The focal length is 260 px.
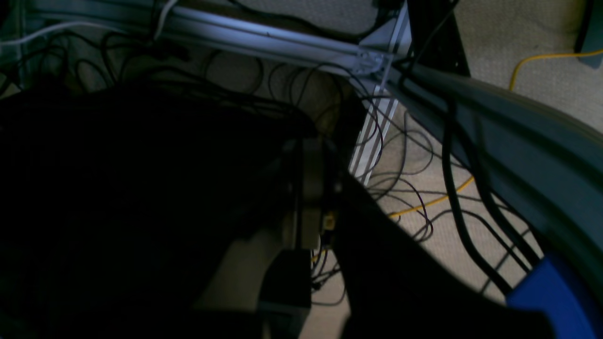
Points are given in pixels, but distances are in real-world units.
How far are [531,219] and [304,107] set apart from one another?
1.666 feet

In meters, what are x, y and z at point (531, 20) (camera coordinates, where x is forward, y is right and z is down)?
(0.544, 0.486, -0.329)

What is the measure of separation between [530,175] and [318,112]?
48.7cm

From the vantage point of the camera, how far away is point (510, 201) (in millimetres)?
177

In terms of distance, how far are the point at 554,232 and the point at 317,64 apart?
46.3 centimetres

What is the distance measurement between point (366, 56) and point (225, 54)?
305 millimetres

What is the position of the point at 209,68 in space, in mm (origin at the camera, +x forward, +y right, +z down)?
(578, -219, -235)

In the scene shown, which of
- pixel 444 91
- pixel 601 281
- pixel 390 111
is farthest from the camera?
pixel 390 111

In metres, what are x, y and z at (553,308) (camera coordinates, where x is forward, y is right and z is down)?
(0.146, 0.144, 0.080)

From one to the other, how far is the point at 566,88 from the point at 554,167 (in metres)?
0.675

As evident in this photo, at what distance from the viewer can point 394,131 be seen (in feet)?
2.015

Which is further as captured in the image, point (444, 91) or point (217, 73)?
point (217, 73)

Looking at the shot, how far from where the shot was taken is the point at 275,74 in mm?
580

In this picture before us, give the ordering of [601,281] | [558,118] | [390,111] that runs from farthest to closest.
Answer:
[390,111] > [558,118] > [601,281]

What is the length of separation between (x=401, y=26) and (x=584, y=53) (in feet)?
1.583

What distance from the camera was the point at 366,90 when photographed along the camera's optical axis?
0.531m

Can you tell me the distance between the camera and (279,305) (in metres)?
0.232

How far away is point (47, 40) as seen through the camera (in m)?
0.528

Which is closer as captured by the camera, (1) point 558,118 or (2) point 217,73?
(1) point 558,118

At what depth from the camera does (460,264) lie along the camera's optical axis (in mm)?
799

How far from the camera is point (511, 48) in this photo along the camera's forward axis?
570mm

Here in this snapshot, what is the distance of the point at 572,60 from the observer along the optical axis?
573 millimetres

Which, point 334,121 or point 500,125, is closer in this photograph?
point 500,125
